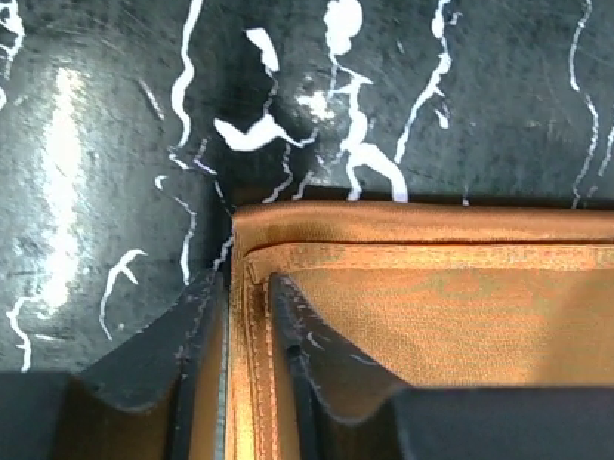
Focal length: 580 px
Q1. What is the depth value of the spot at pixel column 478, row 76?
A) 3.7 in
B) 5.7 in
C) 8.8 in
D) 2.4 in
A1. B) 5.7 in

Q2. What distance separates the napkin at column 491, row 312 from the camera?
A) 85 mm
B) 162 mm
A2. B) 162 mm

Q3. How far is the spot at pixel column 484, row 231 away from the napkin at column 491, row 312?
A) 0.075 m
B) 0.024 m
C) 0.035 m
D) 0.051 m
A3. B) 0.024 m

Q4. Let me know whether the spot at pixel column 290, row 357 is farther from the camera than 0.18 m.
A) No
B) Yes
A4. A) No

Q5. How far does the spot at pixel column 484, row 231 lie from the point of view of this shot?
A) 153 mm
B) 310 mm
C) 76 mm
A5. A) 153 mm

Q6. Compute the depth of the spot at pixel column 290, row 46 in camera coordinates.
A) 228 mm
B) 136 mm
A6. B) 136 mm

